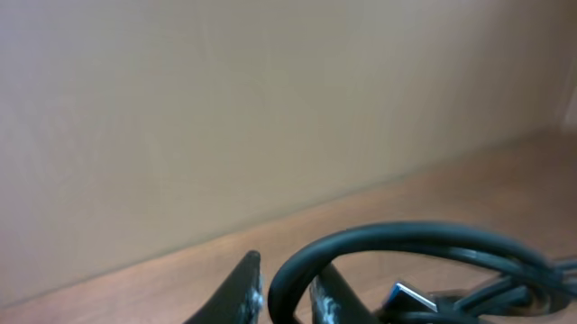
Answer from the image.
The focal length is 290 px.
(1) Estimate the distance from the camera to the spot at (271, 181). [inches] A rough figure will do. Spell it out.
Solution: Twenty-five inches.
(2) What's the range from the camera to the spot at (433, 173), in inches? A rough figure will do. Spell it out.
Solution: Twenty-eight inches.
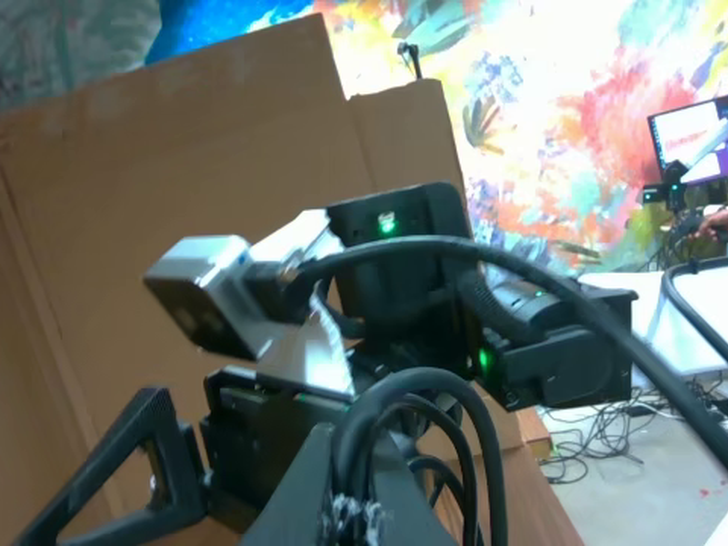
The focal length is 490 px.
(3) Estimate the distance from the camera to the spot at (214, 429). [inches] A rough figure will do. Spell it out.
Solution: Nine inches.
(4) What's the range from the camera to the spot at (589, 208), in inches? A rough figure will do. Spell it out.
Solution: Ninety-seven inches.
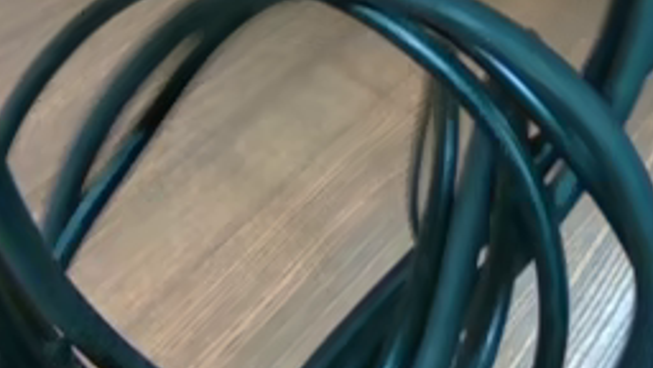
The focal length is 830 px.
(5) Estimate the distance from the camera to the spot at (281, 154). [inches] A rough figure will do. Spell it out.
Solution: Twenty-one inches.
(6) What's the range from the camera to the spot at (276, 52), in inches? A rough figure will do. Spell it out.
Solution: Twenty-three inches.
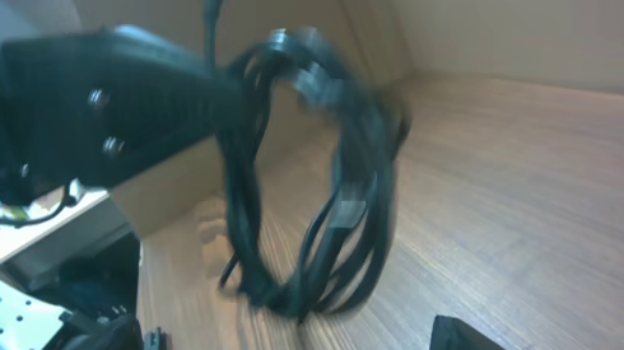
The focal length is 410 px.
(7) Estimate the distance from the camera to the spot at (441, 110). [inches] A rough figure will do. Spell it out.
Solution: Thirty-two inches.
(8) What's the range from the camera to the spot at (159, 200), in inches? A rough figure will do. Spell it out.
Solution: Thirty-seven inches.
